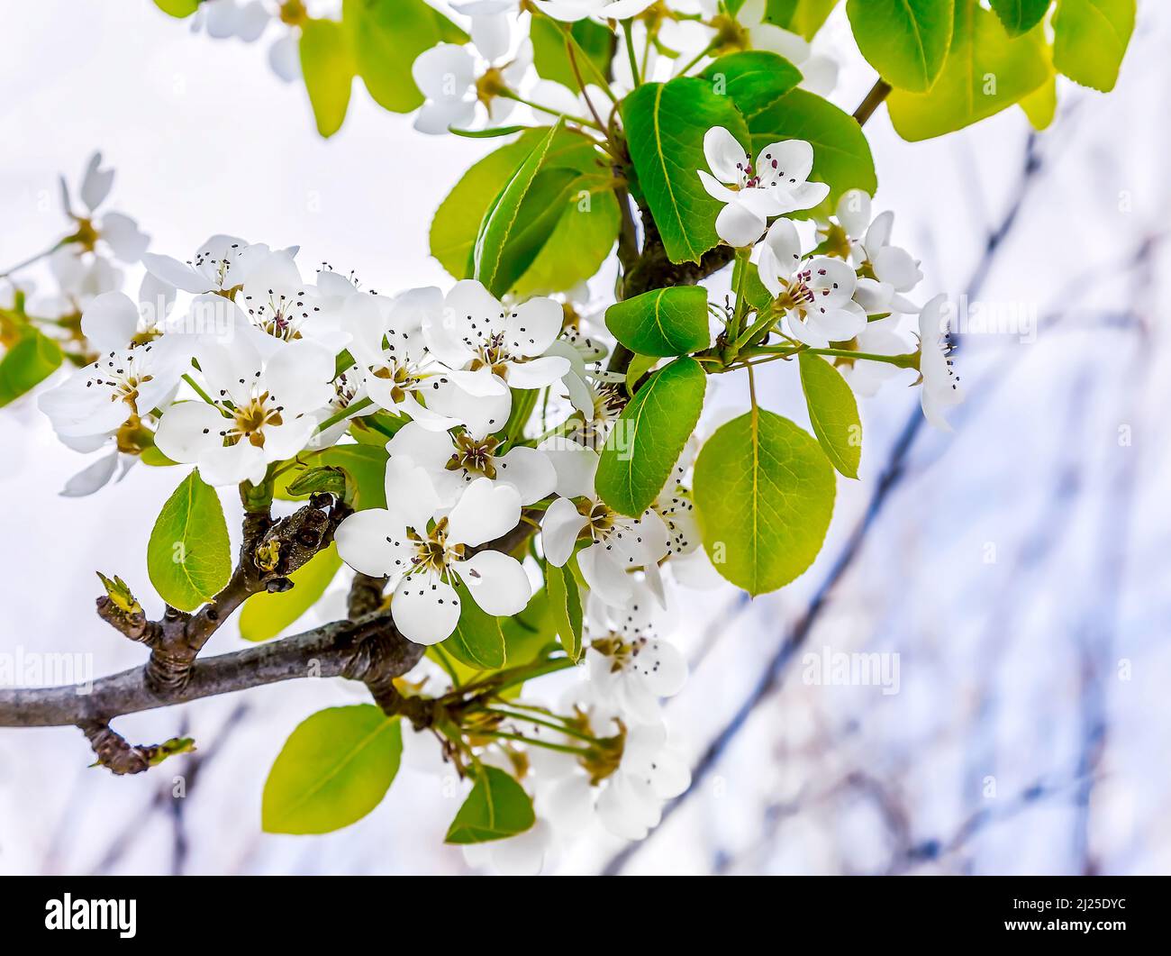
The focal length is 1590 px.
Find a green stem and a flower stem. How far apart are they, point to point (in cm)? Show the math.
Green stem: pixel (542, 724), depth ≈ 29.5 cm
Flower stem: pixel (531, 742), depth ≈ 29.6 cm
Gap in the image plane ≈ 0.4 cm
Depth gap = 29.6 - 29.5 = 0.1 cm
Straight-line distance = √(gap in the image plane² + depth gap²) = √(0.4² + 0.1²) = 0.4 cm
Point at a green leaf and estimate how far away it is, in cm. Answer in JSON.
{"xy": [761, 499], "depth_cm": 26.0}
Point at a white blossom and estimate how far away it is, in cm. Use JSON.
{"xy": [437, 552], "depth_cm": 23.7}
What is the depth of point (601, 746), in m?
0.31
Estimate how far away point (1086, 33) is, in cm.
27.2
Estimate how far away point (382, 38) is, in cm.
29.9
